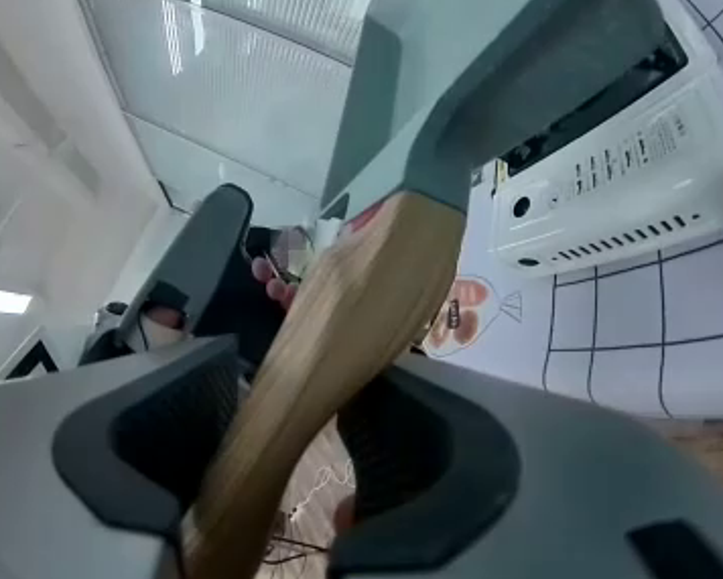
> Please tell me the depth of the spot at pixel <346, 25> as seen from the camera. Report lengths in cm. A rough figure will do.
74 centimetres
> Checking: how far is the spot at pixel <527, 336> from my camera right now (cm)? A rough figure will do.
34 centimetres
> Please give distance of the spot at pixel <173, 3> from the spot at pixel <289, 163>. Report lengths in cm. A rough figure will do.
107 centimetres
